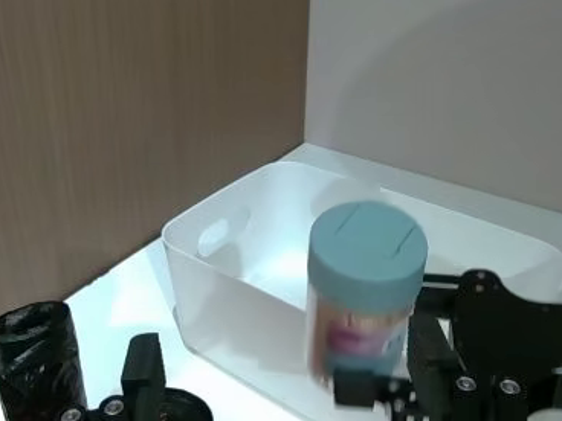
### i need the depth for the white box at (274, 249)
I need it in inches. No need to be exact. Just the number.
26

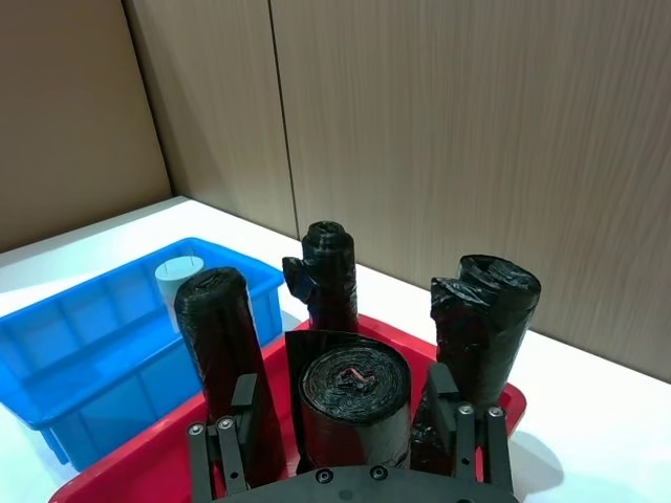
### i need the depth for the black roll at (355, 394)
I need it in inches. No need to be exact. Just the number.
6

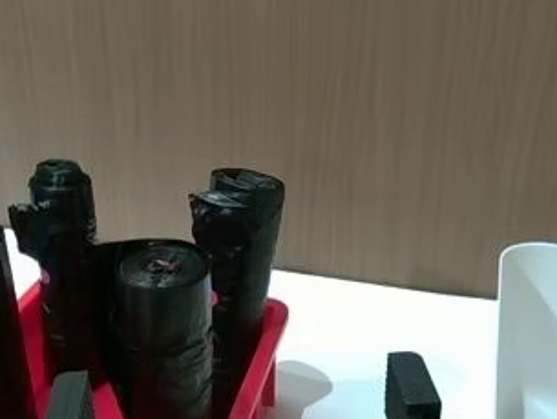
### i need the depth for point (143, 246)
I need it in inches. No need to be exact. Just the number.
14

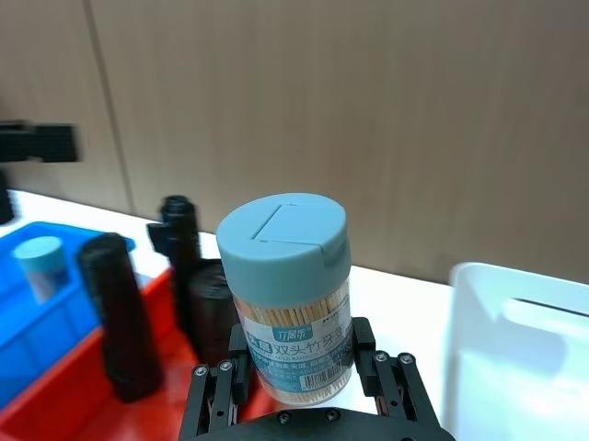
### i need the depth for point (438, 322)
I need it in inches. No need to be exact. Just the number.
18

